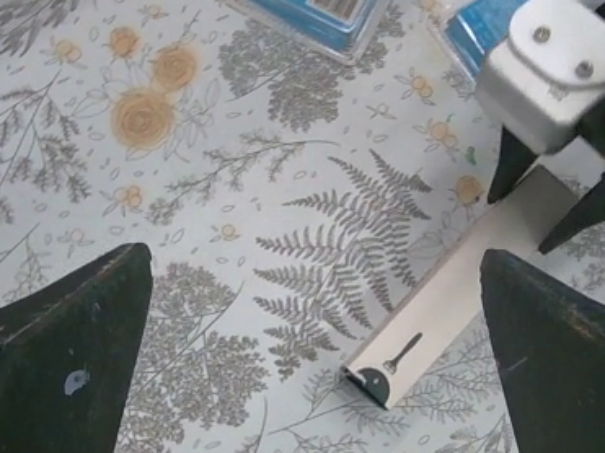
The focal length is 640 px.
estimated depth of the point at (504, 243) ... 14.8 inches
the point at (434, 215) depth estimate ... 16.6 inches
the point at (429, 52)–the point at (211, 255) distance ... 8.0 inches
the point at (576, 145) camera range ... 17.1 inches
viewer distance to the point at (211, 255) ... 16.2 inches
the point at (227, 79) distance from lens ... 16.7 inches
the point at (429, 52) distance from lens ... 17.1 inches
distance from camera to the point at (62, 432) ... 4.1 inches
